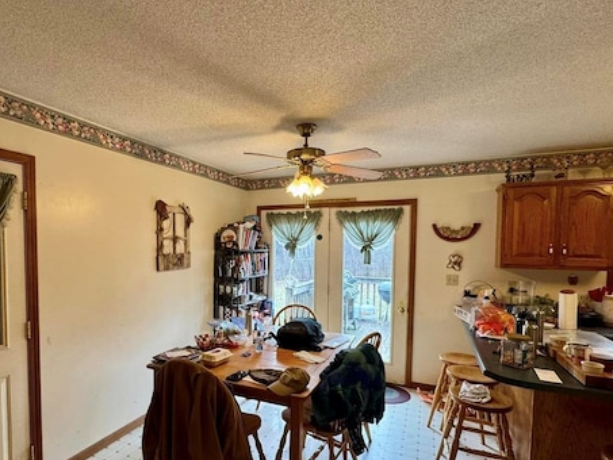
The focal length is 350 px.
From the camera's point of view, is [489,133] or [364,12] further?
[489,133]

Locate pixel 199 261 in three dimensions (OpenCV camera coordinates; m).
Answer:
(-1.19, 0.36, 3.71)

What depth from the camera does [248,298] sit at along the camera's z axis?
13.7 ft

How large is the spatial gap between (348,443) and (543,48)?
2517 millimetres

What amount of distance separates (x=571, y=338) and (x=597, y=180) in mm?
1564

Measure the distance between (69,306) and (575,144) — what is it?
14.0 feet

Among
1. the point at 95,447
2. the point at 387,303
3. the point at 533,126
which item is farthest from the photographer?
the point at 387,303

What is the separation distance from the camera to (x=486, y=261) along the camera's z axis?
3812 millimetres

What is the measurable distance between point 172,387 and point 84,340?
1.08 m

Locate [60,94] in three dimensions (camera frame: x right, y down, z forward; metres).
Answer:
(-1.48, -0.80, 2.02)

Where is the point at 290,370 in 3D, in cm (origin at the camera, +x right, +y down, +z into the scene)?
(-10, 82, 198)

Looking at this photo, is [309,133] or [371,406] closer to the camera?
[371,406]

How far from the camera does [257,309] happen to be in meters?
4.30

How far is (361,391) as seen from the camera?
82.0 inches

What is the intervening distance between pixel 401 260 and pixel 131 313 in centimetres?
286

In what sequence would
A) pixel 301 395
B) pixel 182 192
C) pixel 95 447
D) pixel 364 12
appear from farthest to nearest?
pixel 182 192 > pixel 95 447 > pixel 301 395 > pixel 364 12

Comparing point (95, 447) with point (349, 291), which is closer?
point (95, 447)

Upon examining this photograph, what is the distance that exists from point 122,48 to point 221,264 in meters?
2.67

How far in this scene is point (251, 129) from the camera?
2.72m

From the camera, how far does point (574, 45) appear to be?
177cm

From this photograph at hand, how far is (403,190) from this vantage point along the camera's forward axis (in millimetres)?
4113

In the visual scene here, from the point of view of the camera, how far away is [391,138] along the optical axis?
3.07 metres

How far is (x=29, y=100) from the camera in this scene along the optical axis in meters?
2.07
